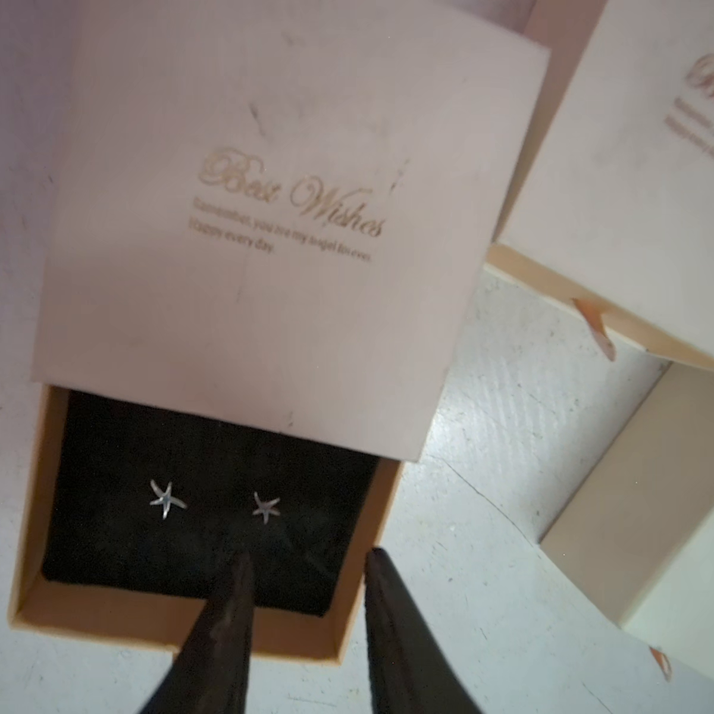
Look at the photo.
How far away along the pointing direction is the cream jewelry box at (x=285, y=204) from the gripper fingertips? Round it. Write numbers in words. three centimetres
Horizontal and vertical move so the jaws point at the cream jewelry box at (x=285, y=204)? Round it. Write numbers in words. left: zero centimetres / up: eight centimetres
